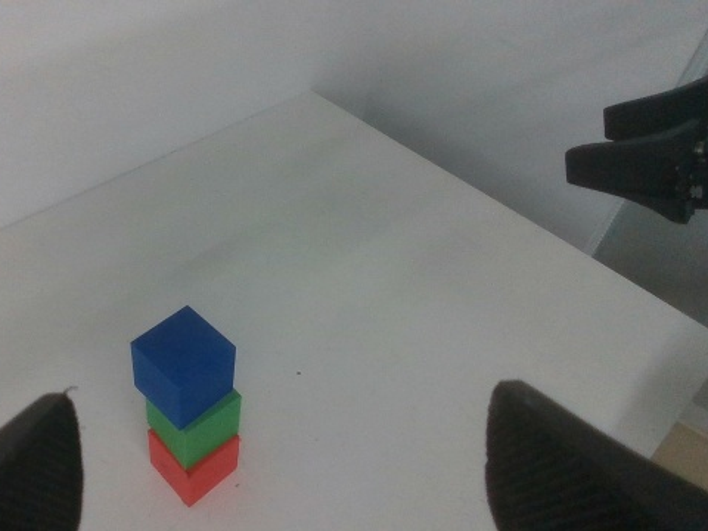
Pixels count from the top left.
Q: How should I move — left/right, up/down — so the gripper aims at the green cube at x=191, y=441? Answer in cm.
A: 5.1 cm to the left and 20.4 cm down, then it's aligned.
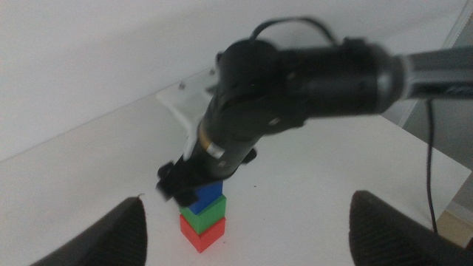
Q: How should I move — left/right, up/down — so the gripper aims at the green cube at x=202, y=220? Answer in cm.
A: 5.0 cm to the left and 20.5 cm down, then it's aligned.
